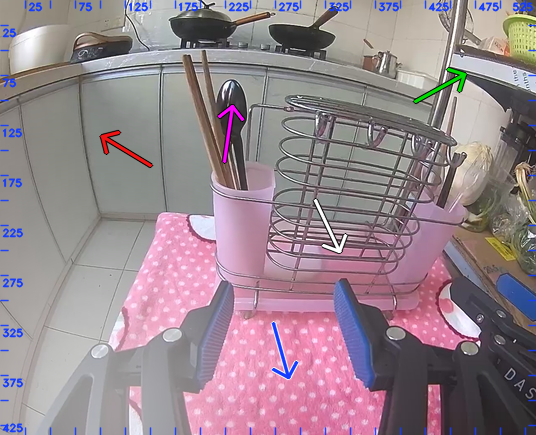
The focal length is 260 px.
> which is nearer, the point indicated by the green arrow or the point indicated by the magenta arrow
The point indicated by the magenta arrow.
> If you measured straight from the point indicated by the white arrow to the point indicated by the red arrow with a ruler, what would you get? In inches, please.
Around 40.9 inches.
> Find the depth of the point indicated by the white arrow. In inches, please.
Around 13.8 inches.
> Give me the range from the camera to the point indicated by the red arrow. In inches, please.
Around 34.8 inches.
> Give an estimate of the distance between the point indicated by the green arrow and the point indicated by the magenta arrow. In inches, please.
Around 22.7 inches.
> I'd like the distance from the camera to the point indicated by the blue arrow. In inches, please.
Around 9.2 inches.
